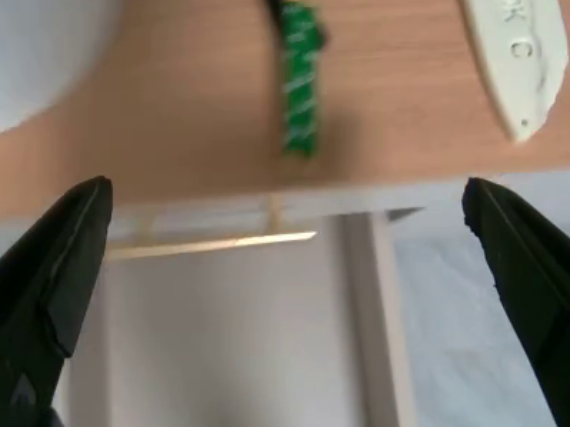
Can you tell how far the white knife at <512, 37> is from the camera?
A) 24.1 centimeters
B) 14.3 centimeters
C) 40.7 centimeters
A
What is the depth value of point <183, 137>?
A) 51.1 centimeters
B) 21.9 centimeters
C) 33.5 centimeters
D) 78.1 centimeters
B
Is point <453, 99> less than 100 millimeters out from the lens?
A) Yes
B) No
B
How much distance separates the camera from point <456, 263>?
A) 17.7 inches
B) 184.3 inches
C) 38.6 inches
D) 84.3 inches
C
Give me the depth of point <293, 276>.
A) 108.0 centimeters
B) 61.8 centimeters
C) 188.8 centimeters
B
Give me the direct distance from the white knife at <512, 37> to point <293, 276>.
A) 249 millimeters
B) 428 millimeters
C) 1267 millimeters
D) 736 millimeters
B
